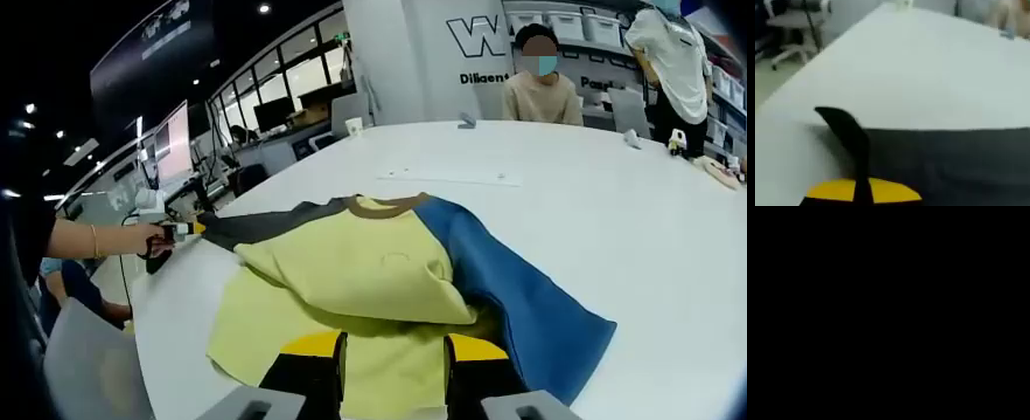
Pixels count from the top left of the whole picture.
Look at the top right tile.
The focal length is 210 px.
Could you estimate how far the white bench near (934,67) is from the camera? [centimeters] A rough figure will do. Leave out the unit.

35

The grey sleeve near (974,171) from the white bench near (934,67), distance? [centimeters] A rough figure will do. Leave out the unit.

21

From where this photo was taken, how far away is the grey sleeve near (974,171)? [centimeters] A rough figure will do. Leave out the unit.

17

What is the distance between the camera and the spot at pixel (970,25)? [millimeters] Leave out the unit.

806

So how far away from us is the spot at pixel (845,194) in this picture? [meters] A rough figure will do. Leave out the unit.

0.09

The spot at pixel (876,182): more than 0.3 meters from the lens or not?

no

